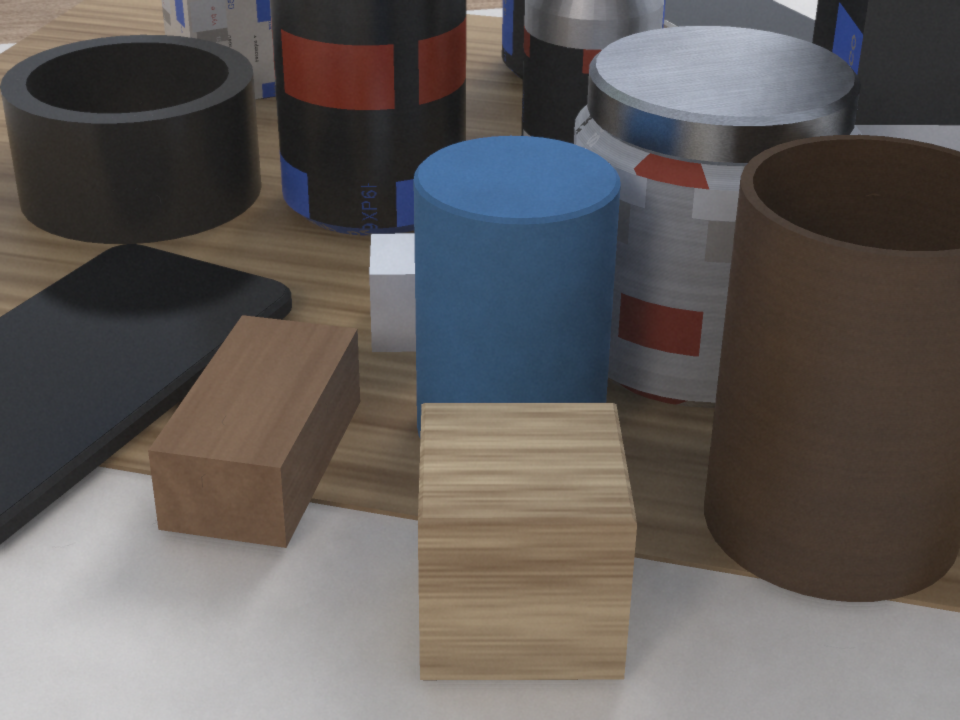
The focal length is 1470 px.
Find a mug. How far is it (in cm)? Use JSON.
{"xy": [841, 370], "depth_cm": 34.6}
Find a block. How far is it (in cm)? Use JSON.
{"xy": [256, 431], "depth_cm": 39.7}
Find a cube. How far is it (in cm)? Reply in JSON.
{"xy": [524, 542], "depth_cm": 33.3}
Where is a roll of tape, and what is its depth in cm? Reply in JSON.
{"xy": [136, 153], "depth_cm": 53.0}
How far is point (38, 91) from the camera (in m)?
0.573
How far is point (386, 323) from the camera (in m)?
0.478
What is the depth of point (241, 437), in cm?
39.4
